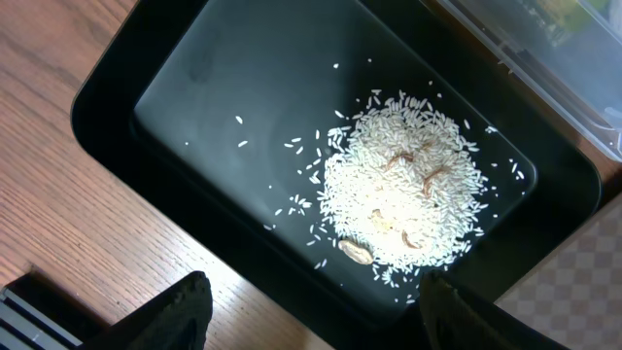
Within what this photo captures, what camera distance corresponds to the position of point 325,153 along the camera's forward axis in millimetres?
218

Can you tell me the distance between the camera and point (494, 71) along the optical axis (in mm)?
198

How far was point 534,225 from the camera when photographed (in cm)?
20.3

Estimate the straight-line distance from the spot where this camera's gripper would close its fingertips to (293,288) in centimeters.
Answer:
13.4

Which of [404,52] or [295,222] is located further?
[295,222]

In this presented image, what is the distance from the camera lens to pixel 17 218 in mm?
245

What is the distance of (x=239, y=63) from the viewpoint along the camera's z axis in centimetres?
21.0

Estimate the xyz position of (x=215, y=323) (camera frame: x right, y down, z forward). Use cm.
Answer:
(-8.0, 12.0, 25.6)

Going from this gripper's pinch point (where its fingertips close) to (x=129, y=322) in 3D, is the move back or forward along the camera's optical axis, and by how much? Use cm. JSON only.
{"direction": "back", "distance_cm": 3.3}

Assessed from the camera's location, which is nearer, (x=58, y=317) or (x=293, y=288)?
(x=293, y=288)

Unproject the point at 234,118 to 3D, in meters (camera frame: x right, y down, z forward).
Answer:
(-0.054, -0.039, 0.217)

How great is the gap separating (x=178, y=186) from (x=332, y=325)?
146 mm

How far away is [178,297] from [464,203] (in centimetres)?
19.9

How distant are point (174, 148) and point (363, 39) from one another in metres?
0.149

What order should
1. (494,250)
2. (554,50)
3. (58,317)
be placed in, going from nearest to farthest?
(554,50)
(494,250)
(58,317)

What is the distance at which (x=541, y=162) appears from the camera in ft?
0.676

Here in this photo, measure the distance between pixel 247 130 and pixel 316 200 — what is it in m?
0.069

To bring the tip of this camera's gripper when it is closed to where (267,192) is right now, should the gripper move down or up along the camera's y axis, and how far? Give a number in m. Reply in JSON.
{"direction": "up", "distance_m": 0.022}

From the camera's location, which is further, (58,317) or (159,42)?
(58,317)

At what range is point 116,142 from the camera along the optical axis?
20.9cm

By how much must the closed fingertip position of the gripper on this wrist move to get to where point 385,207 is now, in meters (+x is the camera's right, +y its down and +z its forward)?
(0.050, -0.012, 0.120)

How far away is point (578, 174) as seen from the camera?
184 mm

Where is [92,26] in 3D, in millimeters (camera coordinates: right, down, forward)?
(-151, -102, 213)

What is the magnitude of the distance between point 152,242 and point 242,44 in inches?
6.43

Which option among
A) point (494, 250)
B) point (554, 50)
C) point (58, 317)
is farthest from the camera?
point (58, 317)

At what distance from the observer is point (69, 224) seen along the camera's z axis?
0.800 ft

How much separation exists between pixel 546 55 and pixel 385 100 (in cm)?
10.0
